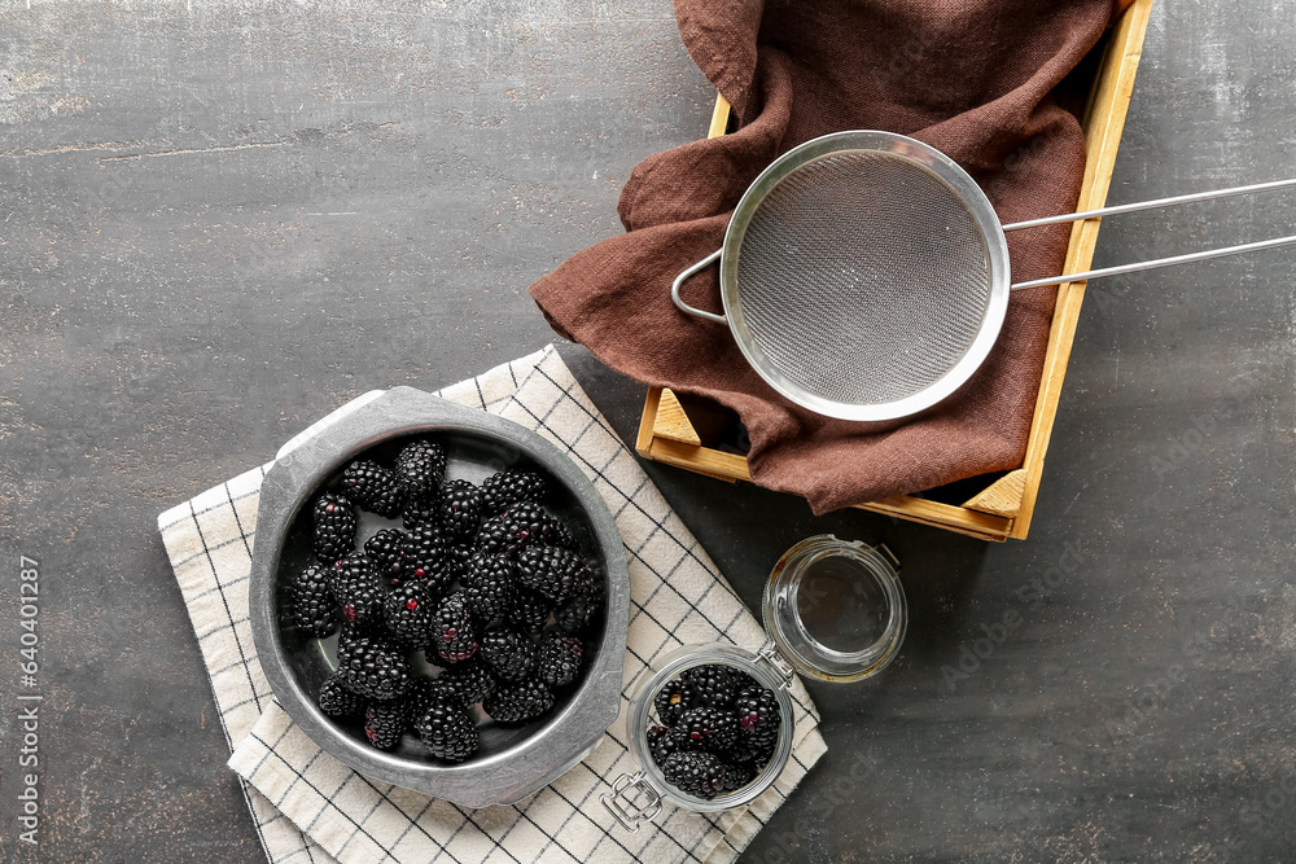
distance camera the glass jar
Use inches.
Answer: Estimated at 17.0 inches.
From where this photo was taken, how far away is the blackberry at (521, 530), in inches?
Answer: Approximately 15.7 inches.
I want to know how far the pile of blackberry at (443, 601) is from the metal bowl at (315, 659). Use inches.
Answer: Estimated: 2.9 inches.
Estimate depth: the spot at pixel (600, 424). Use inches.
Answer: Approximately 17.3 inches.
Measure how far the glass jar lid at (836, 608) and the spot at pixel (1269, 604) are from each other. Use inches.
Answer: Approximately 7.7 inches.
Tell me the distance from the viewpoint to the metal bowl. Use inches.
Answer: Looks like 16.6 inches.
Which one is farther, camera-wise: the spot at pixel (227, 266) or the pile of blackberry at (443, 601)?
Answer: It's the spot at pixel (227, 266).
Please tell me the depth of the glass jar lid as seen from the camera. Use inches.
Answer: It's 17.3 inches away.
